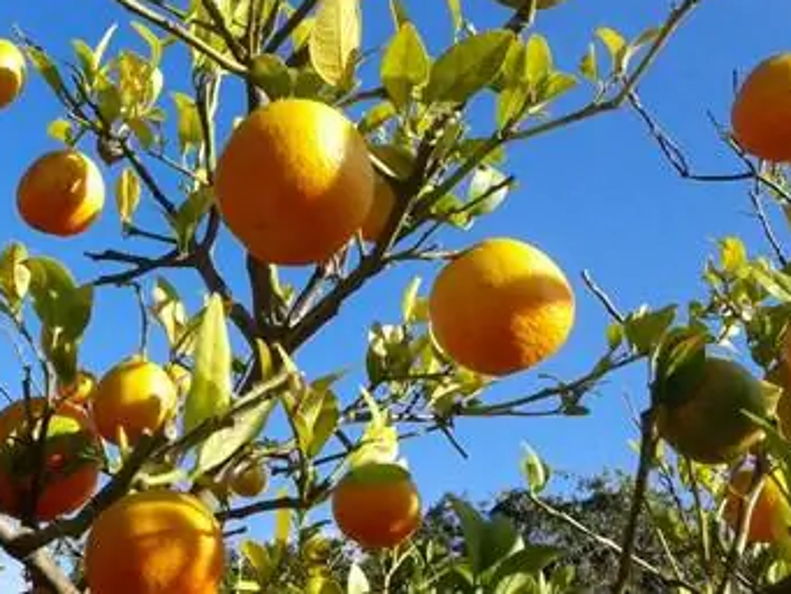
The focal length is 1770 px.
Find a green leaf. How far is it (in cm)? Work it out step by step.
Location: (209, 367)
Opposite edges: (202, 421), (219, 295)
Apparent size = sqrt((219 - 202)^2 + (421 - 295)^2) = 127 px
Physical size: about 5.5 cm
Distance from the camera = focal length * physical size / apparent size = 1770 * 5.5 / 127 = 76.7 cm
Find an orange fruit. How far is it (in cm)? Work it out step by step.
Location: (295, 182)
Opposite edges: (279, 263), (309, 100)
Apparent size = sqrt((309 - 279)^2 + (263 - 100)^2) = 166 px
Physical size: about 7.6 cm
Distance from the camera = focal length * physical size / apparent size = 1770 * 7.6 / 166 = 81.0 cm
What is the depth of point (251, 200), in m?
0.83
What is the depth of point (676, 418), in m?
0.89
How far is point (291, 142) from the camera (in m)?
0.81
